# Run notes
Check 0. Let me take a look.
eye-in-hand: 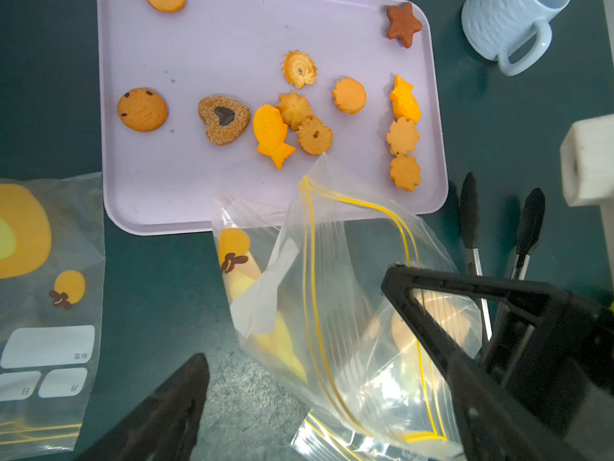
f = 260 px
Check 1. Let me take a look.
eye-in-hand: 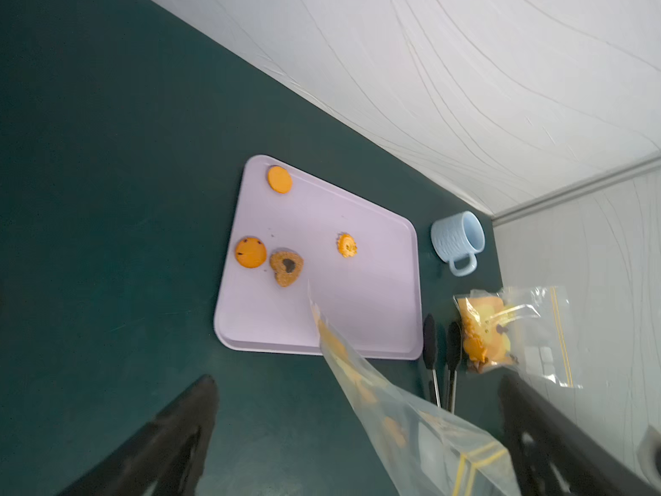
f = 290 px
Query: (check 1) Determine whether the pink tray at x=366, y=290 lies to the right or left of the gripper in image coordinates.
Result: right
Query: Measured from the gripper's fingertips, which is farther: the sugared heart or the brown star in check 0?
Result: the brown star
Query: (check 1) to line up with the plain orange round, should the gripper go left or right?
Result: left
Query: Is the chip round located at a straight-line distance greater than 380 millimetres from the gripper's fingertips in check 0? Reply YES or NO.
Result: NO
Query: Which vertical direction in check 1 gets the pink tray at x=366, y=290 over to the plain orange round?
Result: up
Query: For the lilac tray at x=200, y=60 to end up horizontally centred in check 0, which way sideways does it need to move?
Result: right
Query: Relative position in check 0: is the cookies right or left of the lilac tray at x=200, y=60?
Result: right
